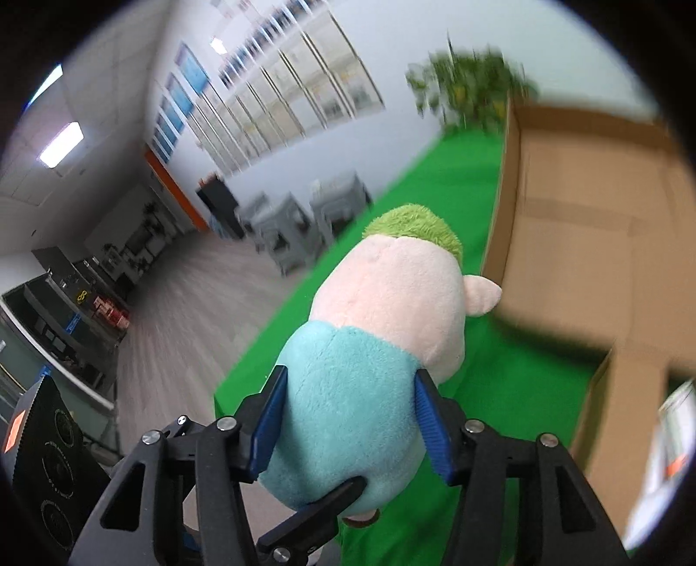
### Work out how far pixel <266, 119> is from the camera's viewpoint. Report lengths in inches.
70.0 in

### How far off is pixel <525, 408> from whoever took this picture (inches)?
8.0 in

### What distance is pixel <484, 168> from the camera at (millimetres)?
537 mm

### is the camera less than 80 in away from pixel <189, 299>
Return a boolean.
false

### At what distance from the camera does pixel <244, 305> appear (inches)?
87.1 in

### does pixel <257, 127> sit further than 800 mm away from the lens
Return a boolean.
true

